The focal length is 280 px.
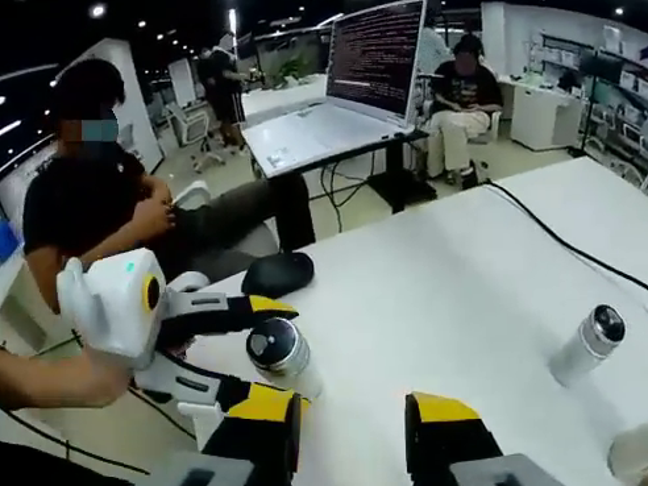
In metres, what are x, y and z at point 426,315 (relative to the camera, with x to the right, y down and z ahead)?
(0.113, 0.080, 0.287)

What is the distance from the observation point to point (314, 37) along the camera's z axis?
13.097ft

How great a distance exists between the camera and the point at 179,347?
0.729ft

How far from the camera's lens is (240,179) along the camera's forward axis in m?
2.62

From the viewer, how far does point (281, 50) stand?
3849 millimetres

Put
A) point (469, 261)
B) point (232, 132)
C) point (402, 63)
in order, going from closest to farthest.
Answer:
point (469, 261) < point (402, 63) < point (232, 132)

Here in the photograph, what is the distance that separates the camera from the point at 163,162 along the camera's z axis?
4.12m

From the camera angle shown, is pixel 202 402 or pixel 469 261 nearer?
pixel 202 402

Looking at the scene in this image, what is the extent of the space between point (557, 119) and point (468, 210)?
11.153ft

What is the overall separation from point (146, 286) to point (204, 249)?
0.64 meters

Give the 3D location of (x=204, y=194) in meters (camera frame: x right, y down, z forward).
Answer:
(-0.430, -0.181, 0.927)

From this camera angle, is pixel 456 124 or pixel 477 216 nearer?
pixel 477 216

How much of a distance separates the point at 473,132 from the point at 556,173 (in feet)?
4.25

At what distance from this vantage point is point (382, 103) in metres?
0.46

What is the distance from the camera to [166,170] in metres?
3.66

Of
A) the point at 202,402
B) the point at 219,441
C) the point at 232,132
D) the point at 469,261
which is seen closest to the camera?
the point at 219,441

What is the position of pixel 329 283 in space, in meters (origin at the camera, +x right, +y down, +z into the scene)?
(0.007, 0.052, 0.351)

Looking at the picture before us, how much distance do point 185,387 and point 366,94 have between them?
1.821 feet

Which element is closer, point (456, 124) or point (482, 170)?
point (456, 124)

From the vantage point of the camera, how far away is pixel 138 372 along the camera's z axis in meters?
0.15

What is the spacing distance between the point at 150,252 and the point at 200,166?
3445 mm

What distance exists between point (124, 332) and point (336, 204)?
5.921 feet

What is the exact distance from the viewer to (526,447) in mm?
145
